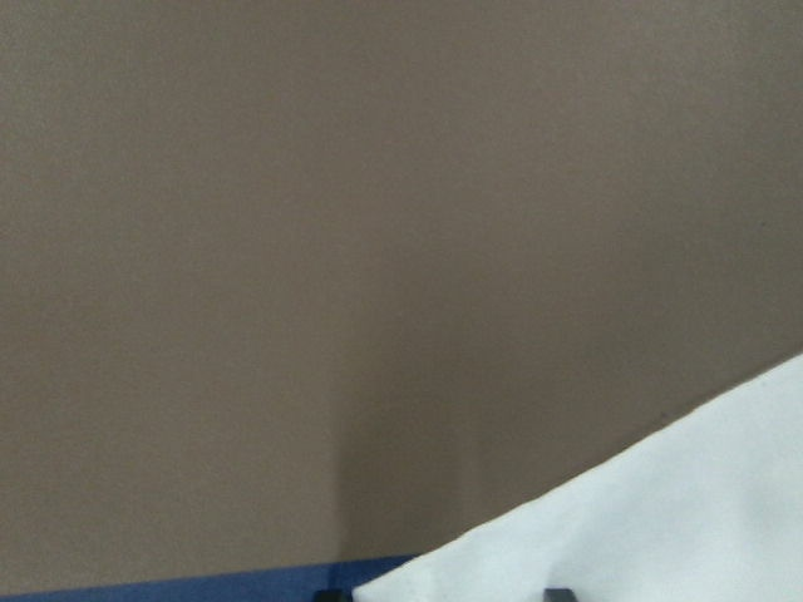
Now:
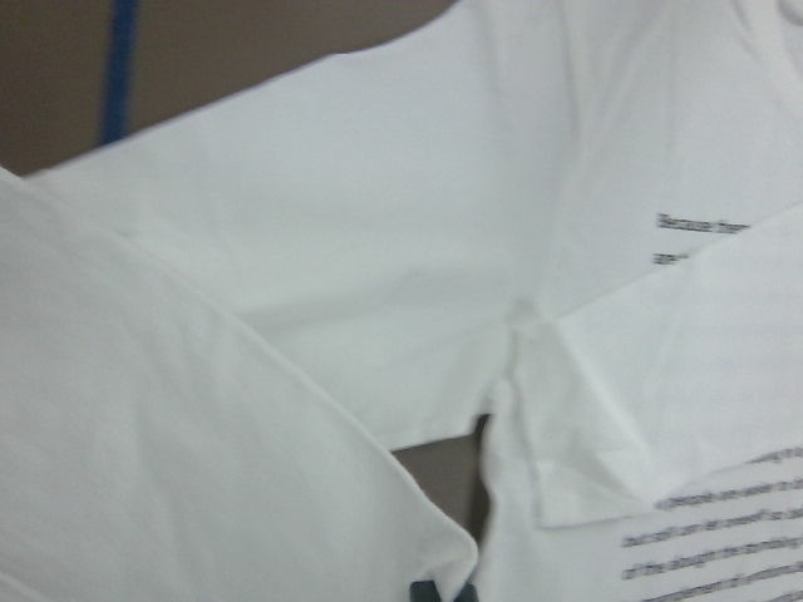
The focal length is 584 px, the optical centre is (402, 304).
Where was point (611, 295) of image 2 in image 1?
out of view
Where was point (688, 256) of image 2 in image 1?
out of view
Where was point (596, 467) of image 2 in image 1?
out of view
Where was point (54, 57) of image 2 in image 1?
out of view
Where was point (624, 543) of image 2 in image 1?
out of view
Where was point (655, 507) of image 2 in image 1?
out of view
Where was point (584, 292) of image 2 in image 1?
out of view
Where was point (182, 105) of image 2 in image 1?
out of view
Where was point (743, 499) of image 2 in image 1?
out of view
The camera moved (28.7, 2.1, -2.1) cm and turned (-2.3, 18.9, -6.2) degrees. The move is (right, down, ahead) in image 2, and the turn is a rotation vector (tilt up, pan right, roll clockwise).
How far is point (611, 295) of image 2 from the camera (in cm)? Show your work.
Same point in image 1: out of view, so can't triangulate
Depth by eye ≈ 33.5 cm
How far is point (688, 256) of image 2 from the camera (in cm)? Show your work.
Same point in image 1: out of view, so can't triangulate
Depth by eye ≈ 35.6 cm
